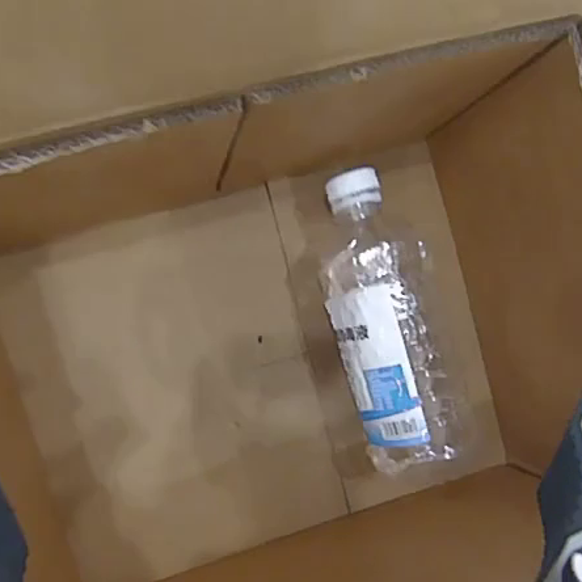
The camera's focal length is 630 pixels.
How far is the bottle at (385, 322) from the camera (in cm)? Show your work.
Real span ~ 17.2 cm
Edge pixels: (356, 170), (413, 464)
Span in the image = sqrt((413 - 356)**2 + (464 - 170)**2) = 299 px
Depth = focal length * real span / span in the image = 630 * 17.2 / 299 = 36.2 cm
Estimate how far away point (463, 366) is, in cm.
41.7
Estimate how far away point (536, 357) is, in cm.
35.4
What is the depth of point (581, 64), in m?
0.259
